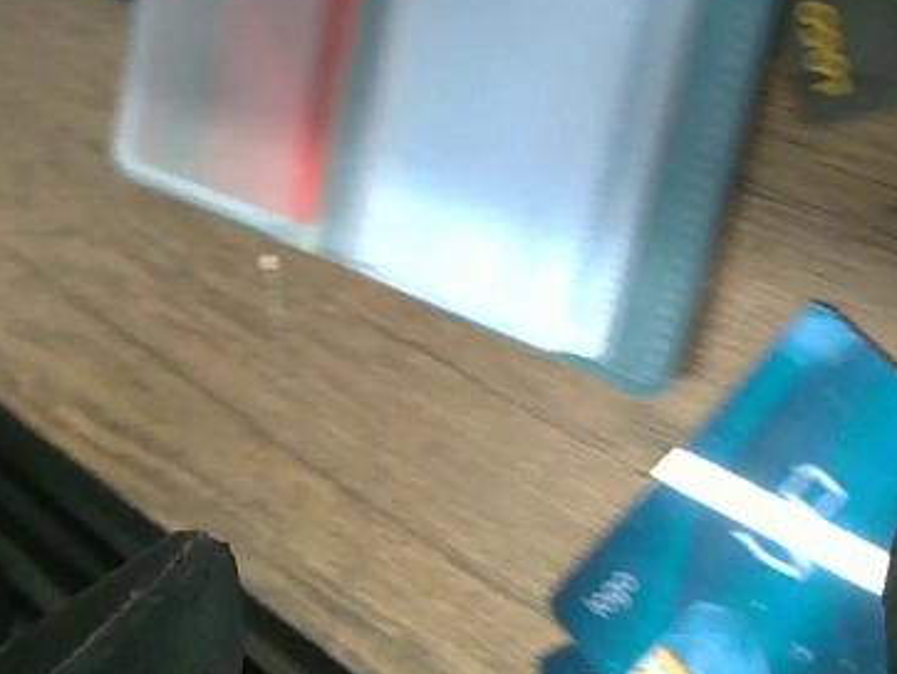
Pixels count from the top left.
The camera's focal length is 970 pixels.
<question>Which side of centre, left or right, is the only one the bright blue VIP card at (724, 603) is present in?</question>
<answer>right</answer>
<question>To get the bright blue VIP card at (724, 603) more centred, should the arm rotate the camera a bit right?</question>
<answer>yes</answer>
